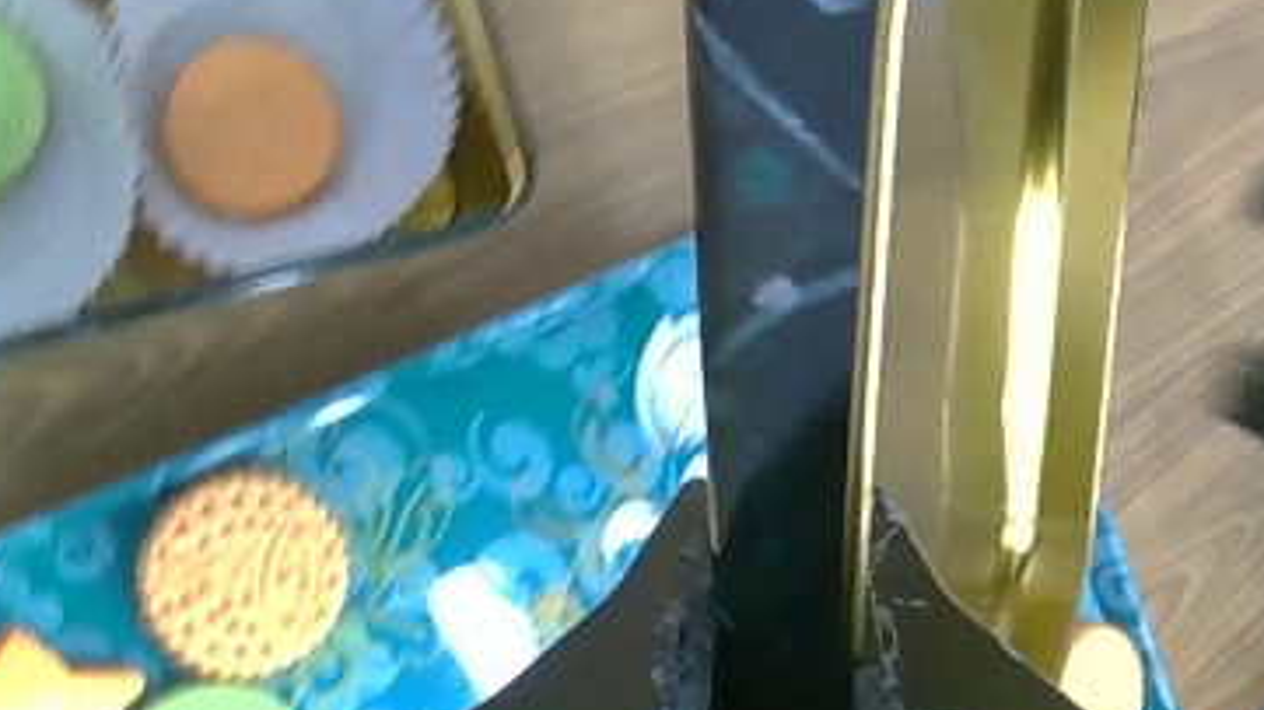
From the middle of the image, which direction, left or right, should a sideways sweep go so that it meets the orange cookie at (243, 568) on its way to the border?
Left
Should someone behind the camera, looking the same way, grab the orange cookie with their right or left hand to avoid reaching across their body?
Left
